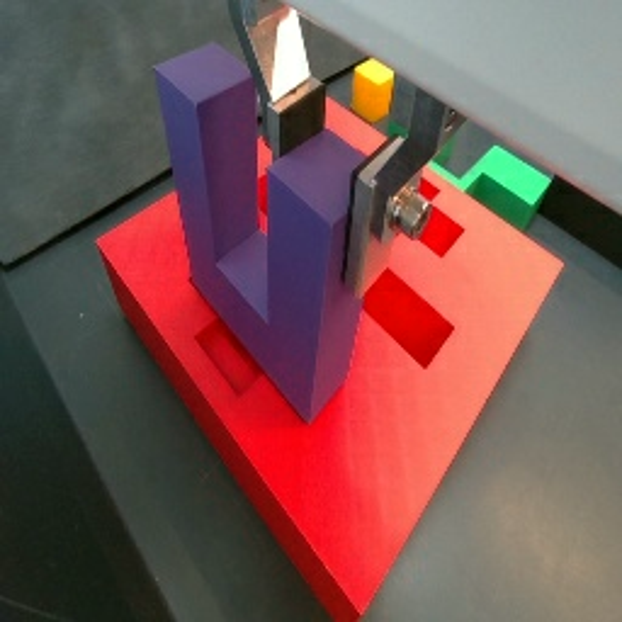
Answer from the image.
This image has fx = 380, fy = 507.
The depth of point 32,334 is 27.8 cm.
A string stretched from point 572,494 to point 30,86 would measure 46.1 cm.
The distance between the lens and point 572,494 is 24.0 cm.
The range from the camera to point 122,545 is 19.9 cm.
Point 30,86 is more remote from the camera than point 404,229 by 19.5 cm.
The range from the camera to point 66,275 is 30.8 cm.
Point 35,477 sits 16.9 cm from the camera.
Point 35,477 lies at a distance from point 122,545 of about 5.4 cm.
